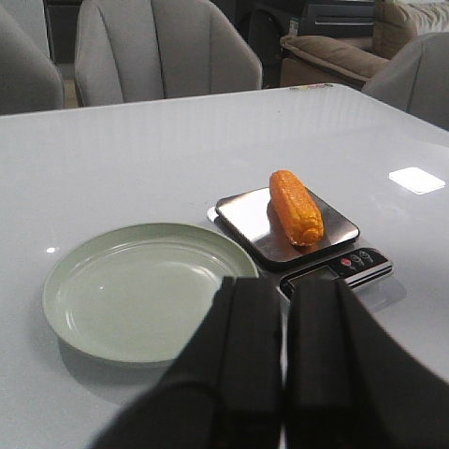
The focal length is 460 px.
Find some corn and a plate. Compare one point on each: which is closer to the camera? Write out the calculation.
Corn: pixel (296, 210), depth ≈ 49.7 cm
Plate: pixel (128, 296), depth ≈ 45.0 cm
Depths: 45.0 < 49.7
Answer: plate
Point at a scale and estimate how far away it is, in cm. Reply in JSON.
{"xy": [246, 217], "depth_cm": 53.9}
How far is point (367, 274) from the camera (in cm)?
50.2
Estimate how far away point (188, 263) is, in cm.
50.4
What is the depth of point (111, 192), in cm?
62.5
